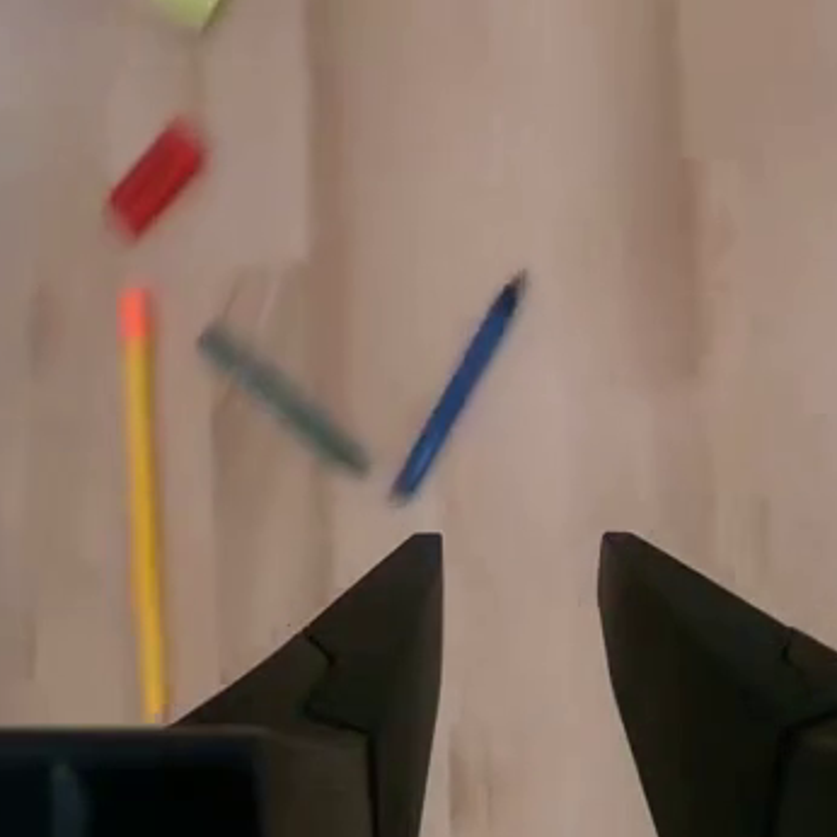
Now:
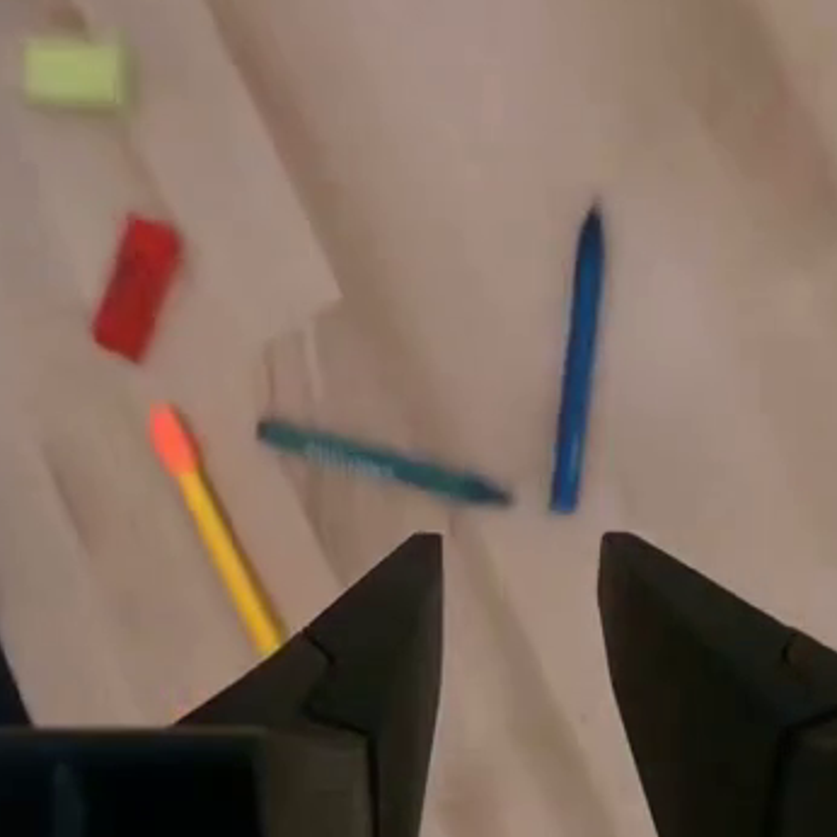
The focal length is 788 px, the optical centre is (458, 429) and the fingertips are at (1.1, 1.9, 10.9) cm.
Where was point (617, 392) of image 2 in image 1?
[478, 419]
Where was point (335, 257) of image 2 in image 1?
[316, 226]
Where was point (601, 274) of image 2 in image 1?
[504, 328]
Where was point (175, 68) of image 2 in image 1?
[255, 21]
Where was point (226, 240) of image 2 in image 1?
[242, 174]
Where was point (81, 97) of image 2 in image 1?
[178, 8]
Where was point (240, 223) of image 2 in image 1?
[256, 166]
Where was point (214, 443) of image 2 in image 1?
[166, 335]
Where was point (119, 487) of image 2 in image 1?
[79, 335]
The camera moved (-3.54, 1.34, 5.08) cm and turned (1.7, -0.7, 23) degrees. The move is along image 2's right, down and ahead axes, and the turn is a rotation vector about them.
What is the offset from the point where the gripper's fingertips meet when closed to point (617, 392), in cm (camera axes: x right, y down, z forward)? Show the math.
Same point in image 1: (478, 419)
Lens distortion: small
Corrected for the turn = (478, 419) rotated by (-1.7, 0.7, -23) degrees = (487, 433)
Shift in x = 487 - 617 = -130 px
Pixels from centre = 487 - 458 = 29 px
Depth = (focal length * move right - pixels from centre * move ahead) / shift = (788 * (-3.54) - 29 * 5.08) / (-130) = (-2789.52 - 147.32) / (-130) = -2936.84 / (-130) = 22.6 cm
Right of the camera = (x - centre x) * depth / focal length = (617 - 458) * 22.6 / 788 = 4.6 cm
Down from the camera = (y - centre y) * depth / focal length = (392 - 429) * 22.6 / 788 = -1.1 cm
From the fingertips = (right, down, depth) - fingertips = (4.6, -1.1, 22.6) - (1.1, 1.9, 10.9) = (3.5, -3.0, 11.7) cm
Would the fingertips close on that exact spot? no
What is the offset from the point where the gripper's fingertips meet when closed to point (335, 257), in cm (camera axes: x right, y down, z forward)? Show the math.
Same point in image 1: (316, 226)
Lens distortion: small
Corrected for the turn = (316, 226) rotated by (-1.7, 0.7, -23) degrees = (264, 320)
Shift in x = 264 - 335 = -71 px
Pixels from centre = 264 - 458 = -194 px
Depth = (focal length * move right - pixels from centre * move ahead) / shift = (788 * (-3.54) - (-194) * 5.08) / (-71) = (-2789.52 - (-985.52)) / (-71) = -1804 / (-71) = 25.4 cm
Right of the camera = (x - centre x) * depth / focal length = (335 - 458) * 25.4 / 788 = -4.0 cm
Down from the camera = (y - centre y) * depth / focal length = (257 - 429) * 25.4 / 788 = -5.5 cm
From the fingertips = (right, down, depth) - fingertips = (-4.0, -5.5, 25.4) - (1.1, 1.9, 10.9) = (-5.1, -7.4, 14.5) cm
Would the fingertips close on that exact spot? no
